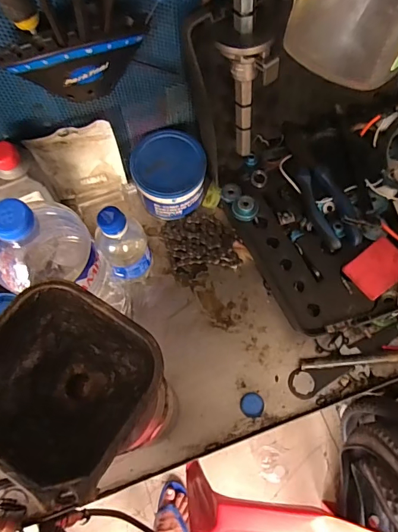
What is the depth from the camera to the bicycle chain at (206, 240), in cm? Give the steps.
Opposite edges: (163, 239), (239, 240)
True size parallel to the image plane ≈ 11.6 cm
Apparent size = √((239 − 163)² + (240 − 239)²) = 76 px
Focal length ≈ 410 px
Distance = focal length × true size ÷ apparent size = 410 × 11.6 ÷ 76 = 62.6 cm
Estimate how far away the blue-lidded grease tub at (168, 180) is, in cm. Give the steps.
Opposite edges: (168, 129), (168, 220)
True size parallel to the image plane ≈ 13.5 cm
Apparent size = 220 − 129 = 91 px
Distance = focal length × true size ÷ apparent size = 410 × 13.5 ÷ 91 = 60.8 cm
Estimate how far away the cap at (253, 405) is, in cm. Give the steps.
Opposite edges: (252, 392), (252, 418)
True size parallel to the image plane ≈ 3.5 cm
Apparent size = 418 − 392 = 26 px
Distance = focal length × true size ÷ apparent size = 410 × 3.5 ÷ 26 = 55.2 cm
